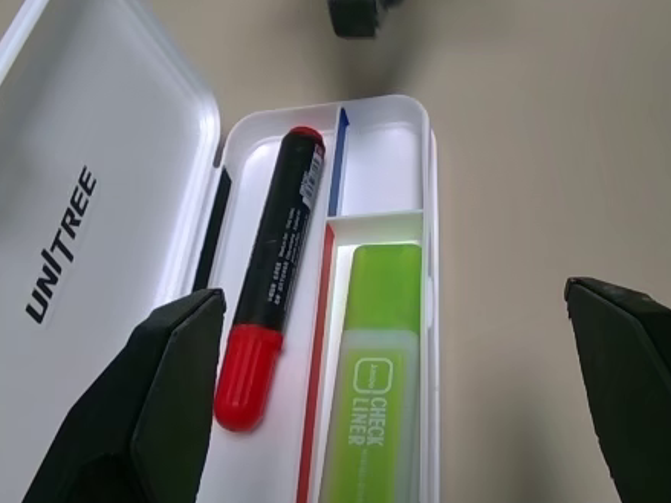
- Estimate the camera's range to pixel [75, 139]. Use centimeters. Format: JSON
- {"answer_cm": 18.7}
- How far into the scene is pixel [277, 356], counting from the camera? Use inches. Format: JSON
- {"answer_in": 7.8}
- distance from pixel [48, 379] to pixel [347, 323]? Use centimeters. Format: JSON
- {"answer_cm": 8.9}
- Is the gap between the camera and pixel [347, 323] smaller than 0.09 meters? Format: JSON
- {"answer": false}
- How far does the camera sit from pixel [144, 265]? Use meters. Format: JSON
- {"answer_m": 0.205}
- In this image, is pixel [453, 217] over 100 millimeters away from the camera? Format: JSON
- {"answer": true}
